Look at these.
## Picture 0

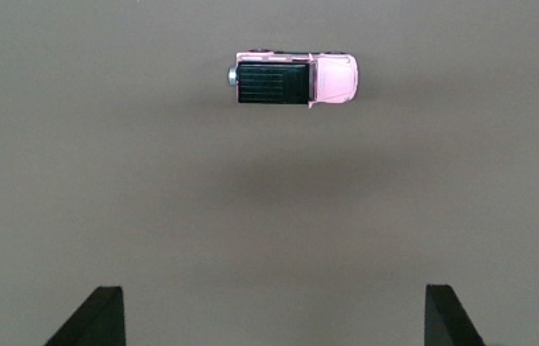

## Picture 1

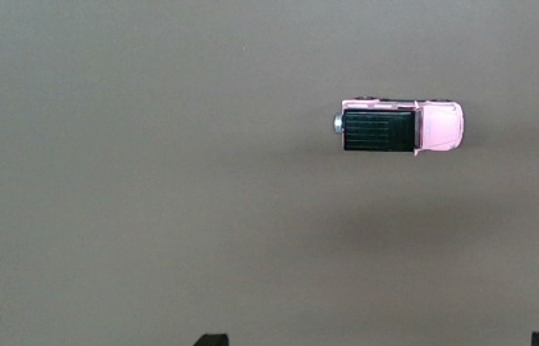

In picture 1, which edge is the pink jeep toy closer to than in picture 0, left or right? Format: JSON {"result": "right"}
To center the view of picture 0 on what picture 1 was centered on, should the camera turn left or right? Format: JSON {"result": "left"}
